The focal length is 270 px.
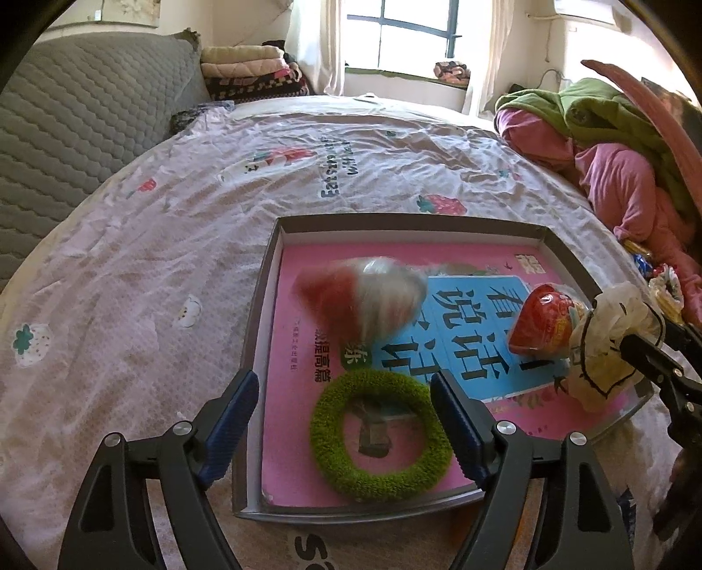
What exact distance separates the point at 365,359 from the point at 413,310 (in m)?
0.045

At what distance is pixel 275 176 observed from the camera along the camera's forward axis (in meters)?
0.341

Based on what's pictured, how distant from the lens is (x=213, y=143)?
46.4cm

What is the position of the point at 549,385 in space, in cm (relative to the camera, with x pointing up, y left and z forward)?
(-6.1, -14.8, 14.9)

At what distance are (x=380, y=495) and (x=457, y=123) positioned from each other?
1127 millimetres

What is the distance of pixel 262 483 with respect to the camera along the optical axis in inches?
4.33

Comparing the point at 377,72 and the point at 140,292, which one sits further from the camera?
the point at 377,72

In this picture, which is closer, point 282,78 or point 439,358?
point 439,358

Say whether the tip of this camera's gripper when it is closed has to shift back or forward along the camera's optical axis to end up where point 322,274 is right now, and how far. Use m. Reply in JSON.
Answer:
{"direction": "forward", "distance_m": 0.022}

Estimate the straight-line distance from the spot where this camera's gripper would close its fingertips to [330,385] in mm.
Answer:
16

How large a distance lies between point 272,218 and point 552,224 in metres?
0.408

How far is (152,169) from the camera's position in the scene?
37.4cm

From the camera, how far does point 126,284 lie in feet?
0.632

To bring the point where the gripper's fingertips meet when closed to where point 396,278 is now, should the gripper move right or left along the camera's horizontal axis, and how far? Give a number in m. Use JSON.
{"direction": "right", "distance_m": 0.028}

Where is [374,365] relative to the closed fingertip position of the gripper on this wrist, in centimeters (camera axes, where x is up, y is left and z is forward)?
(-0.6, -1.7, 3.7)

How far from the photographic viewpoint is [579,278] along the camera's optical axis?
206mm

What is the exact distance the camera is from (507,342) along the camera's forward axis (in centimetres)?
16.5

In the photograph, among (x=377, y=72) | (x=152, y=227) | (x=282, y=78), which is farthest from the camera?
(x=377, y=72)

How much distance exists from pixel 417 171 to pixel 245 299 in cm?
34.1

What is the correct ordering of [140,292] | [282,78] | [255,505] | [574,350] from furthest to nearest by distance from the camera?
[282,78] > [140,292] > [574,350] > [255,505]

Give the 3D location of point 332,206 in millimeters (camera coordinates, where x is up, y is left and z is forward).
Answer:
(110, 16, 302)

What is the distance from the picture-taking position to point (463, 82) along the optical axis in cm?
190.7

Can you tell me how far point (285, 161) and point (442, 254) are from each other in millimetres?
293

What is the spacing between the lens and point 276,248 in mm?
217

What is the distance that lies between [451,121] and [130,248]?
111.1cm

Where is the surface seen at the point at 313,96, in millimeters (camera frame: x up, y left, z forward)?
(1124, 184, 1172)

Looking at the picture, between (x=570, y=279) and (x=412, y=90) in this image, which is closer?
(x=570, y=279)
